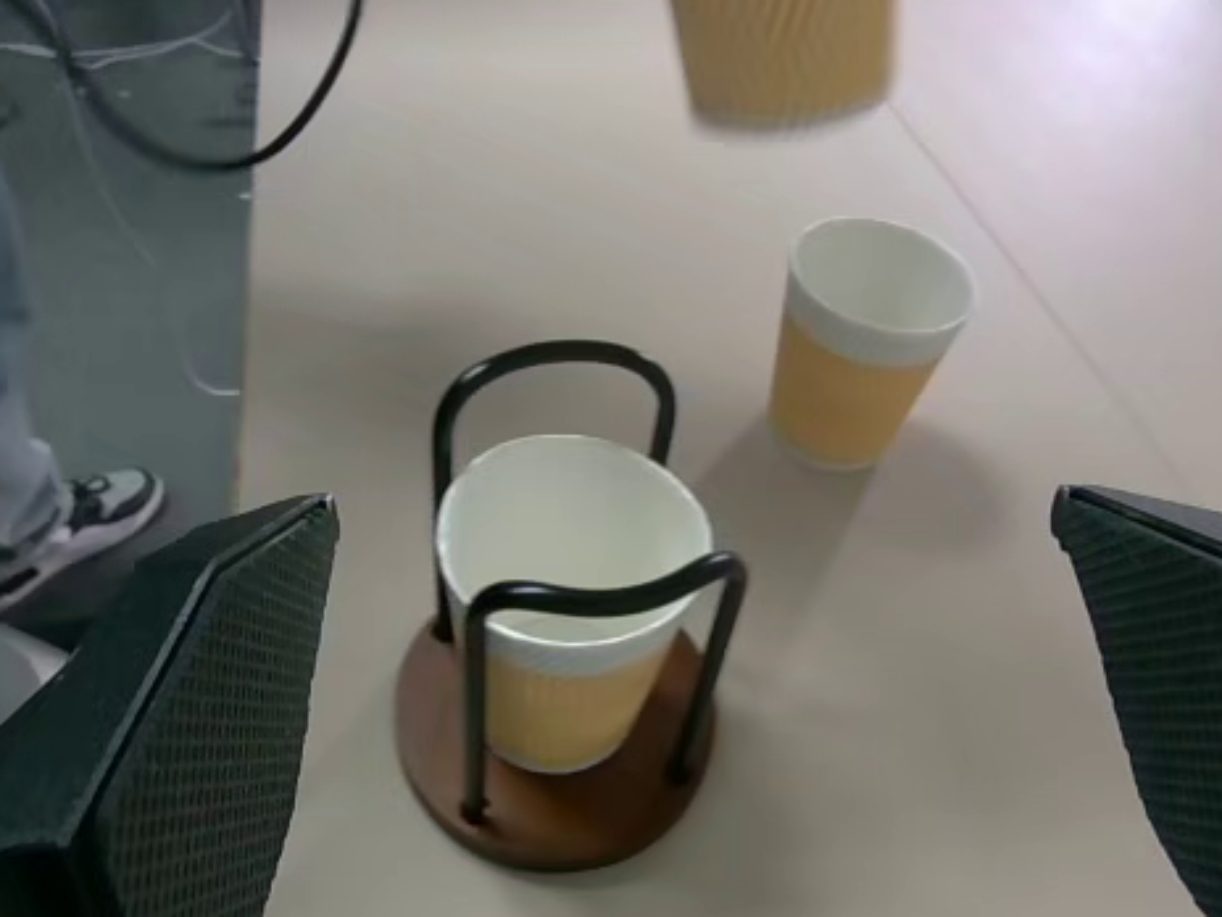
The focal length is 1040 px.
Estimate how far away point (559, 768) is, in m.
0.314
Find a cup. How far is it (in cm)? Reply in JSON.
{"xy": [880, 296], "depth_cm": 42.7}
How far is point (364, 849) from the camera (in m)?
0.304
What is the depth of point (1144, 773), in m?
0.089
